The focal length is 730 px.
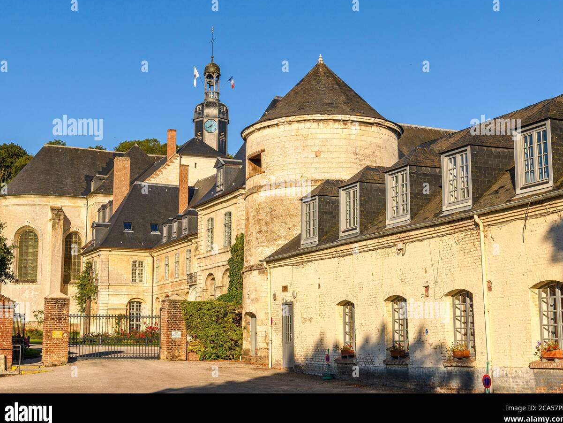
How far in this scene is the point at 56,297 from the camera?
83.2ft

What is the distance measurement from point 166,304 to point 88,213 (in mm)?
39687

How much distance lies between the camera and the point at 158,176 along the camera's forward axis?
200 feet

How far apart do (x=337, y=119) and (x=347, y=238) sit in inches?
265

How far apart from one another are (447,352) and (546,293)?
10.6ft

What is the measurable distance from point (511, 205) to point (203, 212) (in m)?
29.3

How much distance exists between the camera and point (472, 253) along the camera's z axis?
53.0 feet

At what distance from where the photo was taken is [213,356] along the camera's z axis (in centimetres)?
2893

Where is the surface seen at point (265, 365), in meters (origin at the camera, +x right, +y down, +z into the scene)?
(-0.58, 5.57, 26.56)

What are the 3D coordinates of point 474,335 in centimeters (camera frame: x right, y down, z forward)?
(428, 276, 1620)

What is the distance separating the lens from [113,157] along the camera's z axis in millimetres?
73474

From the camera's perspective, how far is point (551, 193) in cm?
1377

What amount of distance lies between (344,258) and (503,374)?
278 inches

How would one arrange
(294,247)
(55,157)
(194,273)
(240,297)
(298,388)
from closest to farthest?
1. (298,388)
2. (294,247)
3. (240,297)
4. (194,273)
5. (55,157)

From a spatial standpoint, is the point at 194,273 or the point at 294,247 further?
the point at 194,273

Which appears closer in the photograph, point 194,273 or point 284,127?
point 284,127

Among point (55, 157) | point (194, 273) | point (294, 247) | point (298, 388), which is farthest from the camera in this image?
point (55, 157)

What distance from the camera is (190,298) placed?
48293 mm

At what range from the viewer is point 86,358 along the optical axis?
2902 cm

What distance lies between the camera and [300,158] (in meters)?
26.4

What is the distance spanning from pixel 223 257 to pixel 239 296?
667cm

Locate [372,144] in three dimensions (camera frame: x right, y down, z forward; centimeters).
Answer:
(336, -246, 2696)

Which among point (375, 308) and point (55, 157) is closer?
point (375, 308)
